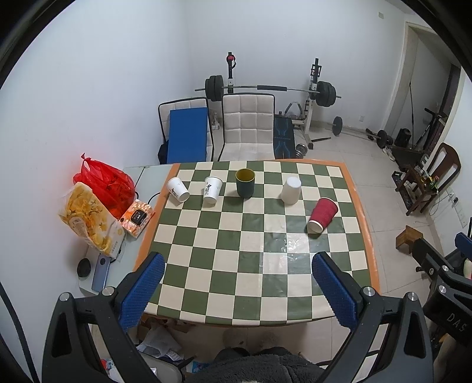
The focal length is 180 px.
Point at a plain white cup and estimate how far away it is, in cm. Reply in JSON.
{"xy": [291, 190], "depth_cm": 63.2}
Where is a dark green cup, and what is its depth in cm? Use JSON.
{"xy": [245, 182], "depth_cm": 62.4}
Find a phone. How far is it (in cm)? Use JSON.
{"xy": [100, 275], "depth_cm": 50.4}
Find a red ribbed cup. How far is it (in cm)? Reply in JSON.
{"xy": [321, 214], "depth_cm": 56.9}
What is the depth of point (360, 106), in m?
1.973
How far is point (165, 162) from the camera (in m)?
1.330
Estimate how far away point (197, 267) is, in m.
0.545
